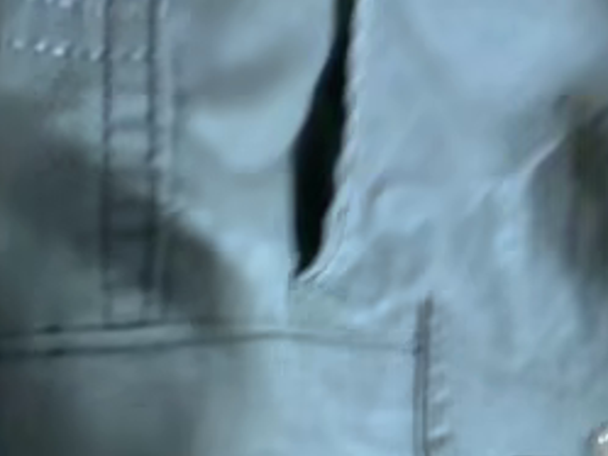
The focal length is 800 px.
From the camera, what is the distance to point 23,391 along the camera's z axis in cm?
10.0

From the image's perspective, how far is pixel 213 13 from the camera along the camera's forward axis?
0.135 meters

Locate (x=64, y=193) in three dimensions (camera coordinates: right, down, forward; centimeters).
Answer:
(-3.4, -0.5, 10.9)

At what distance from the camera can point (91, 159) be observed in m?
0.113

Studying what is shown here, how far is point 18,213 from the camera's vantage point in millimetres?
104

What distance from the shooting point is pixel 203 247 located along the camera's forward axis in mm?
124

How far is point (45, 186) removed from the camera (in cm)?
10.7

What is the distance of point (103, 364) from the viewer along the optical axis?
0.108m

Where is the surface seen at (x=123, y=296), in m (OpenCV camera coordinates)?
(-0.026, 0.010, 0.113)

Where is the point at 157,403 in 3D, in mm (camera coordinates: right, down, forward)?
(-22, 26, 115)

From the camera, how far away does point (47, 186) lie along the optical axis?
10.7cm

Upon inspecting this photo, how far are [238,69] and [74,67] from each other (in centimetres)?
3.2

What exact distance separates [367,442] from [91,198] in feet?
0.294

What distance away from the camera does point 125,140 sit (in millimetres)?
117
